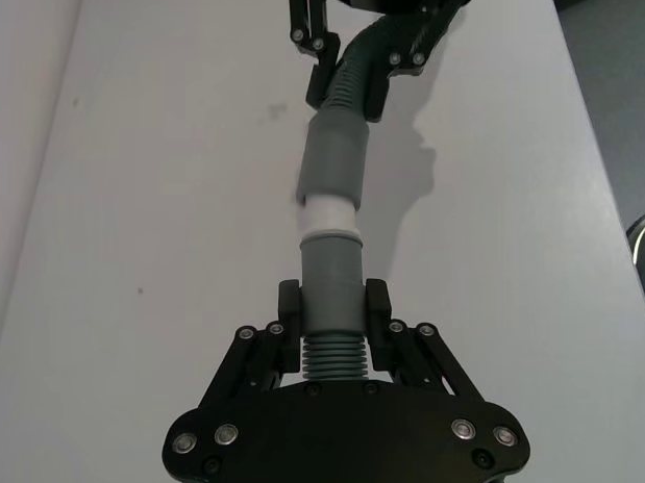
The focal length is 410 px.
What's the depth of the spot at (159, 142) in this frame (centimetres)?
Estimated at 42.3cm.

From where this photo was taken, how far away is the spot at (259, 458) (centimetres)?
The camera is 9.4cm from the spot at (259, 458).

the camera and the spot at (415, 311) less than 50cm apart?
yes

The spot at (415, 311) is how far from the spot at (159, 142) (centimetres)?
Just about 31.5cm.

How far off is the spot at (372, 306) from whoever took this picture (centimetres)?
It's roughly 15.7cm from the lens.

